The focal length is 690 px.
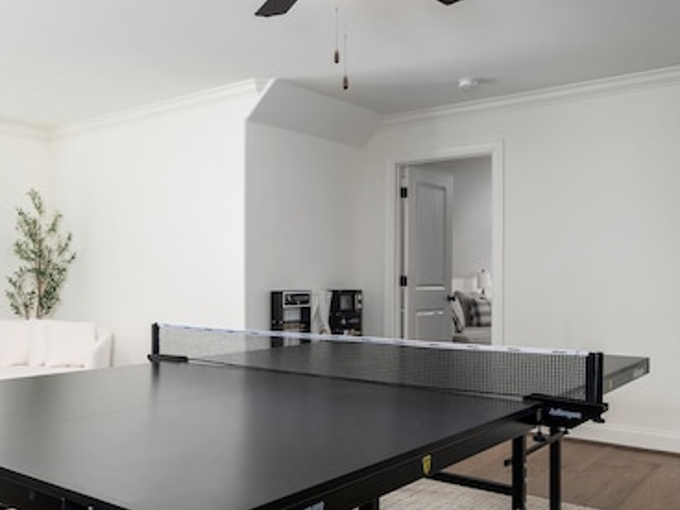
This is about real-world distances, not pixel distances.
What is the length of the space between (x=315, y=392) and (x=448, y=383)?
1.49ft

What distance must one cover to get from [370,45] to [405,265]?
2368mm

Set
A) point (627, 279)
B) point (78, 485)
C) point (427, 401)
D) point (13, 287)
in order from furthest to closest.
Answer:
1. point (13, 287)
2. point (627, 279)
3. point (427, 401)
4. point (78, 485)

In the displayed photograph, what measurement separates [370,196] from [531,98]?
152 cm

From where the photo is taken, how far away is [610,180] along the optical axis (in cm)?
495

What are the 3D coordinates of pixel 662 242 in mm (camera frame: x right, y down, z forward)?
(2081, -70, 4753)

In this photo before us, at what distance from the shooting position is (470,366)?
2601 mm

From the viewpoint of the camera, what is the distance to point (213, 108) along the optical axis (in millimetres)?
4982

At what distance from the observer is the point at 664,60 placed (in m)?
4.50

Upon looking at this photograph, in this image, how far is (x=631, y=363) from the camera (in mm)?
2707

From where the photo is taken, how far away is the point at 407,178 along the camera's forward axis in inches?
236

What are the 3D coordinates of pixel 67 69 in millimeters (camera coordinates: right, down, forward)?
(-1724, -1174, 4260)

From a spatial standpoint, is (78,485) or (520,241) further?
(520,241)

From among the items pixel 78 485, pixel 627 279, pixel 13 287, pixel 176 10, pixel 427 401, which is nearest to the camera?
pixel 78 485

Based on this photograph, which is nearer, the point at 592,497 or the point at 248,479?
the point at 248,479

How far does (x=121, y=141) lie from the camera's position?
18.1 feet

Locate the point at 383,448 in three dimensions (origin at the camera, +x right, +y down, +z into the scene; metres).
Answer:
(0.09, 0.41, 1.48)

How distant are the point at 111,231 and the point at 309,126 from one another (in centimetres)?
184

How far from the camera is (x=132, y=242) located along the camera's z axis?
5443 mm

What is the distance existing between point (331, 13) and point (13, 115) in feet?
10.8

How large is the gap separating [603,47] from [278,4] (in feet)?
7.72

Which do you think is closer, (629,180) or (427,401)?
(427,401)

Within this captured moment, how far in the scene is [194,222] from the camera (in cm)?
508
